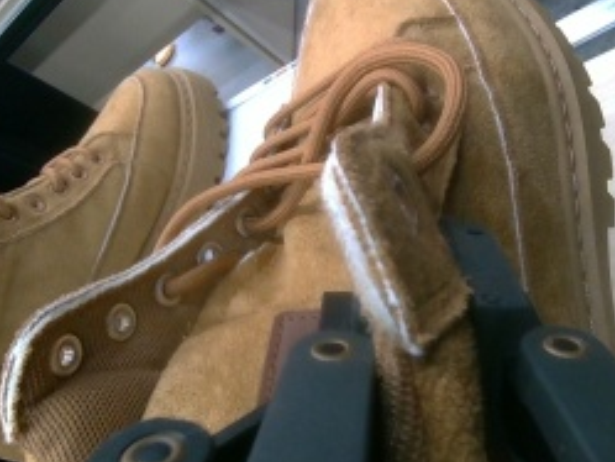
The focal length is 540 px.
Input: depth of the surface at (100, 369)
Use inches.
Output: Somewhere near 5.2 inches.
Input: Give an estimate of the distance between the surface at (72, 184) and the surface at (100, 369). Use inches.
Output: About 8.5 inches apart.
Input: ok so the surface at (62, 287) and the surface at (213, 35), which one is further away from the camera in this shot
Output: The surface at (213, 35) is farther.
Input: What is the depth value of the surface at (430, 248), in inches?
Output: That's 3.2 inches.
